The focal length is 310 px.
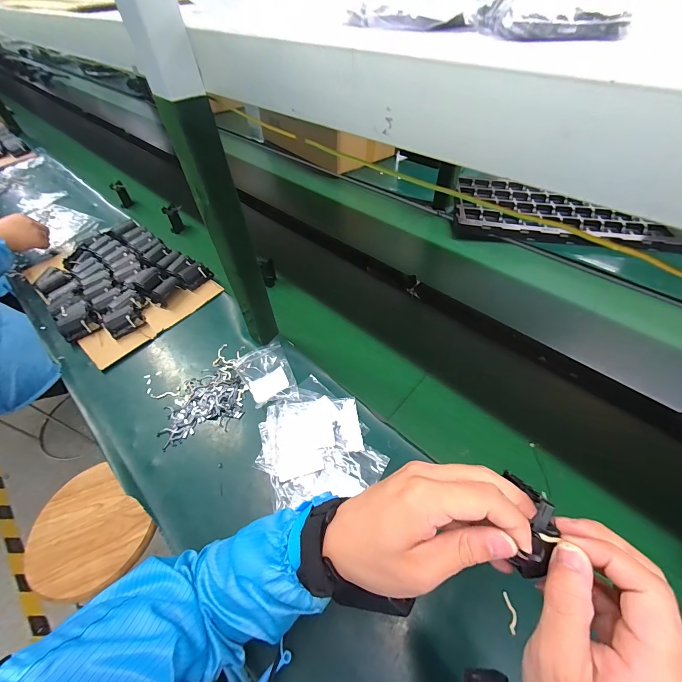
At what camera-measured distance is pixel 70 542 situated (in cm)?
70.1

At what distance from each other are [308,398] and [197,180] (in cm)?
36.9

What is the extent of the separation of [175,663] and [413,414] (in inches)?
16.14

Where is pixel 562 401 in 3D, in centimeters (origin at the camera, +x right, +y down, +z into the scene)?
(43.3, 11.9, 61.0)

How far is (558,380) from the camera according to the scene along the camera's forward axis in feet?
2.02

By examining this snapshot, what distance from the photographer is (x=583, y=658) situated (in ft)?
0.56

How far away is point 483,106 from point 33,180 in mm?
1566

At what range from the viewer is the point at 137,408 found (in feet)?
1.86

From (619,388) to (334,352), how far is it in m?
0.53

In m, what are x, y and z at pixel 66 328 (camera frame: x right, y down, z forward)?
(-0.570, -0.025, 0.648)

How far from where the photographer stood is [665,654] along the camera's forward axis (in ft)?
0.51

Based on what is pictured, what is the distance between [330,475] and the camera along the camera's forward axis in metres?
0.47

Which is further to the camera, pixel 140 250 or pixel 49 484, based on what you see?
pixel 49 484

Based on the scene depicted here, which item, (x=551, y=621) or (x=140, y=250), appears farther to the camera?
(x=140, y=250)

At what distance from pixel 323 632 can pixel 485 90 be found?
542 mm

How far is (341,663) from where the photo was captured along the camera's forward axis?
36.1 cm

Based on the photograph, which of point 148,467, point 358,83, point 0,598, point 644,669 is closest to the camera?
point 644,669

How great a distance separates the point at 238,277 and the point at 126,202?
80.3 centimetres

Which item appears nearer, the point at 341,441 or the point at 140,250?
the point at 341,441

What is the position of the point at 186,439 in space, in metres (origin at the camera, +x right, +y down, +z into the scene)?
(-0.261, 0.166, 0.526)

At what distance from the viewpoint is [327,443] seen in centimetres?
49.7

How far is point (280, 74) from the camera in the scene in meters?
0.25

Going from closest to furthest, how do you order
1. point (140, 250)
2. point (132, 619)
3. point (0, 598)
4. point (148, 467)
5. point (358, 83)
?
point (358, 83), point (132, 619), point (148, 467), point (140, 250), point (0, 598)
